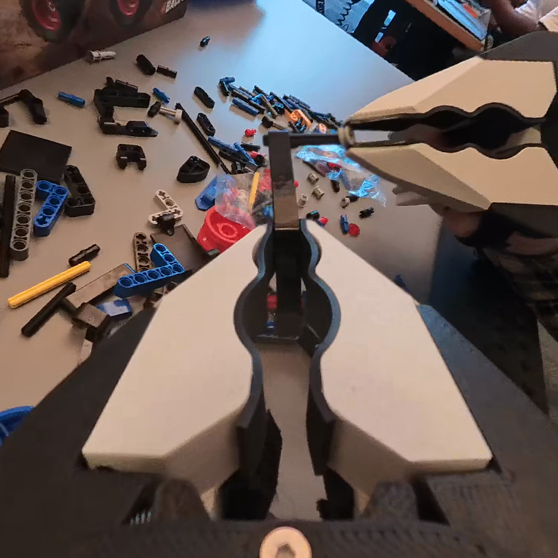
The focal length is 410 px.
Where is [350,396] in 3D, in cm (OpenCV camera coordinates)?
(1.3, 2.1, 7.4)

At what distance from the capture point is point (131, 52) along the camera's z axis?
0.341 metres

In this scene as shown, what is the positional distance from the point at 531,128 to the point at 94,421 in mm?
211

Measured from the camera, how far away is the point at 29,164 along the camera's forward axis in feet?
0.757

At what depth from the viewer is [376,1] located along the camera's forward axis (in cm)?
149.1

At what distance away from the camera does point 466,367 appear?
0.257 feet

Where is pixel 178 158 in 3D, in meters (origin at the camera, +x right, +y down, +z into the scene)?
(-0.069, -0.086, 0.291)

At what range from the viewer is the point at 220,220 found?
254mm

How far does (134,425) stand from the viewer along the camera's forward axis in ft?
0.230

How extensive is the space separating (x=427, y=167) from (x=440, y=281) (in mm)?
188

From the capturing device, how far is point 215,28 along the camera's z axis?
1.428 feet

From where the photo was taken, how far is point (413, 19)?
4.850 ft

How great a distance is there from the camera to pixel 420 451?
65 millimetres

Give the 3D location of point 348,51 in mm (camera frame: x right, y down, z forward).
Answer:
(101, -324, 576)

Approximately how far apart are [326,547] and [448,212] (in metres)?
0.205
